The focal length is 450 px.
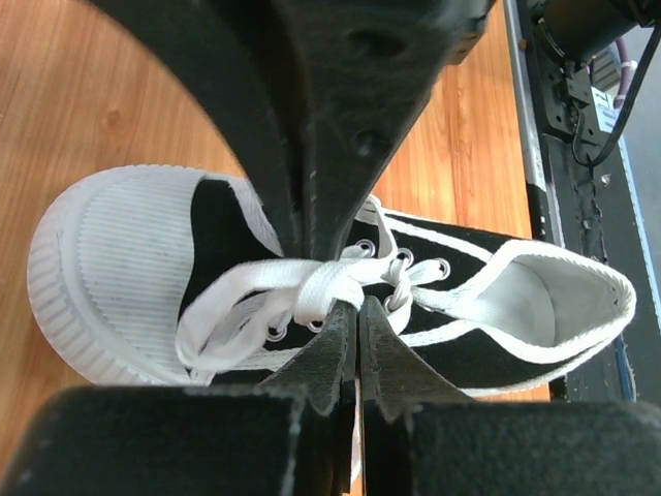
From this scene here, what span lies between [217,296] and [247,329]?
0.050 feet

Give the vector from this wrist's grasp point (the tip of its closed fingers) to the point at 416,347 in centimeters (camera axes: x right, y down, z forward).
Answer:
(2.3, 1.8, 1.6)

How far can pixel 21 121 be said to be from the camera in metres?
0.189

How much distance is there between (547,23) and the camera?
1.174 ft

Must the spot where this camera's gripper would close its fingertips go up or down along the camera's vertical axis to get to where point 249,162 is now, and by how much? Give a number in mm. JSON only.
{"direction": "up", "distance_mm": 39}

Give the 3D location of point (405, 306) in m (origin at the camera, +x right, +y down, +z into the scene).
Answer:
(0.027, 0.021, 0.160)

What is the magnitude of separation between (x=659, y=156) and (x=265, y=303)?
1.488 feet

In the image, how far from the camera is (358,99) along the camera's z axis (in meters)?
0.075

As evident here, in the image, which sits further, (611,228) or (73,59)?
(611,228)

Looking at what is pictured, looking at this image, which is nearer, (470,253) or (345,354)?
(345,354)

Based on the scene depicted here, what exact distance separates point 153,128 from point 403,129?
6.42 inches

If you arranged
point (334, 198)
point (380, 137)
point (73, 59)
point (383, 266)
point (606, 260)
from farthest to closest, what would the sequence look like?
point (606, 260), point (73, 59), point (383, 266), point (334, 198), point (380, 137)

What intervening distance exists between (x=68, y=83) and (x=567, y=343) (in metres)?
0.240

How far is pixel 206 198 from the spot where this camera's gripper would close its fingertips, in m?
0.069

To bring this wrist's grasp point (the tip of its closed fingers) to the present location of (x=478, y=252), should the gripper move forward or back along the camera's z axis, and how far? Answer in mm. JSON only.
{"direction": "forward", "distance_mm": 24}

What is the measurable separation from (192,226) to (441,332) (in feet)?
0.322

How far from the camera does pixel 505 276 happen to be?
0.713 feet

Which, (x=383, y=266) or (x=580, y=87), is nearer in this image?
(x=383, y=266)

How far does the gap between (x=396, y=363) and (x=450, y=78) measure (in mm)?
274

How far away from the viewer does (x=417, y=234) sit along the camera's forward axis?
6.90 inches

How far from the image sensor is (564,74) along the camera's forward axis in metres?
0.364

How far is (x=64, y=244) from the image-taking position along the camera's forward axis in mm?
146

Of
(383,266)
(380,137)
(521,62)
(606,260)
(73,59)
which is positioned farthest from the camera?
(521,62)

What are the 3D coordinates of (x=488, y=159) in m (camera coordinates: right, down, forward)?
(0.110, -0.062, 0.305)

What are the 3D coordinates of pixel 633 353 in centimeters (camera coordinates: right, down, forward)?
(22.3, 7.8, 31.0)

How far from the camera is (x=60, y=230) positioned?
147mm

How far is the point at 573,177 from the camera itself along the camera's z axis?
1.129 feet
